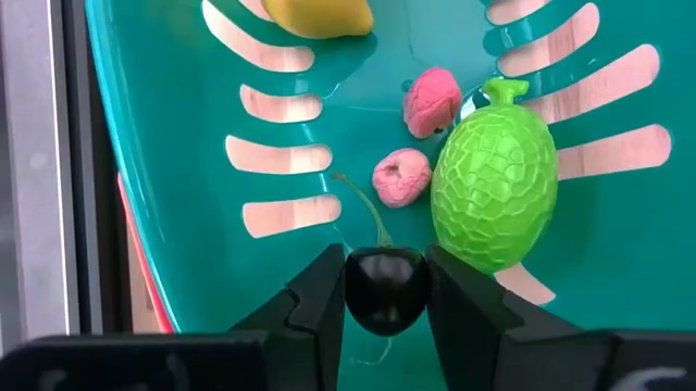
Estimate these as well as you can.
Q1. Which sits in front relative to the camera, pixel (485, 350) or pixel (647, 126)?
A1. Pixel (485, 350)

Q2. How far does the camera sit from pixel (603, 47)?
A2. 5.3 inches

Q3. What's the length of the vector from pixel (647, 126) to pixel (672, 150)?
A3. 0.5 inches

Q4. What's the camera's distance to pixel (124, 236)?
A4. 7.5 inches

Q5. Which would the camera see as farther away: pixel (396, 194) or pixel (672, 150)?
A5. Pixel (396, 194)

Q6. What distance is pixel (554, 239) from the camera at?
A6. 5.8 inches

